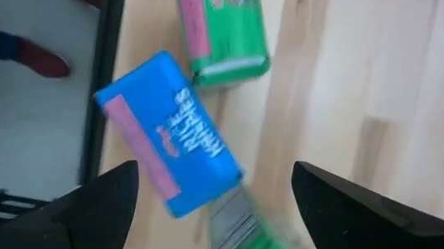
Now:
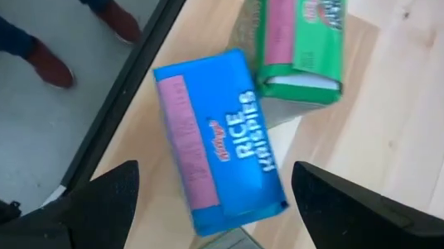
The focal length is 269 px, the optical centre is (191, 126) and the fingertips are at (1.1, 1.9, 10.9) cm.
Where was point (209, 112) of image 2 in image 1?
[153, 120]
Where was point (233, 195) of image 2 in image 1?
[191, 183]
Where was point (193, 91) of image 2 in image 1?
[134, 105]
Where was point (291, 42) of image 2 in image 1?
[207, 34]
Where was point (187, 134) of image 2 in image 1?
[141, 144]
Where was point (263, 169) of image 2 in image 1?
[210, 156]
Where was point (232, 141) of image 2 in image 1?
[178, 140]
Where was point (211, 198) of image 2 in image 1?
[174, 189]
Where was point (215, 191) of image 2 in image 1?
[176, 183]
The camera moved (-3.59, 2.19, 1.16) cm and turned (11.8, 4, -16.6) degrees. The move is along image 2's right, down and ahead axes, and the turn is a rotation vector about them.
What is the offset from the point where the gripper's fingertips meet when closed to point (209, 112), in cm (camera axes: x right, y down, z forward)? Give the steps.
In image 1: (153, 120)
Lens distortion: small
With the camera's turn undone = (153, 120) rotated by (-11.8, -4, 16.6) degrees = (129, 162)
Disparity in x = 129 - 209 = -80 px
Pixels from centre = 129 - 191 = -62 px
Depth = (focal length * move right - pixels from centre * move ahead) / disparity = (269 * (-3.59) - (-62) * 1.16) / (-80) = (-965.71 - (-71.92)) / (-80) = -893.79 / (-80) = 11.2 cm
Right of the camera = (x - centre x) * depth / focal length = (209 - 191) * 11.2 / 269 = 0.7 cm
Down from the camera = (y - centre y) * depth / focal length = (112 - 126) * 11.2 / 269 = -0.6 cm
From the fingertips = (right, down, depth) - fingertips = (0.7, -0.6, 11.2) - (1.1, 1.9, 10.9) = (-0.4, -2.5, 0.3) cm
Would closing now pinch that exact spot? no
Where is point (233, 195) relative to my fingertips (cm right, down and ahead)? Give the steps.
In image 1: (191, 183)
Lens distortion: small
With the camera's turn undone = (191, 183) rotated by (-11.8, -4, 16.6) degrees = (146, 239)
Disparity in x = 146 - 233 = -87 px
Pixels from centre = 146 - 191 = -45 px
Depth = (focal length * move right - pixels from centre * move ahead) / disparity = (269 * (-3.59) - (-45) * 1.16) / (-87) = (-965.71 - (-52.2)) / (-87) = -913.51 / (-87) = 10.5 cm
Right of the camera = (x - centre x) * depth / focal length = (233 - 191) * 10.5 / 269 = 1.6 cm
Down from the camera = (y - centre y) * depth / focal length = (195 - 126) * 10.5 / 269 = 2.7 cm
From the fingertips = (right, down, depth) - fingertips = (1.6, 2.7, 10.5) - (1.1, 1.9, 10.9) = (0.5, 0.8, -0.4) cm
Would closing now pinch that exact spot? yes
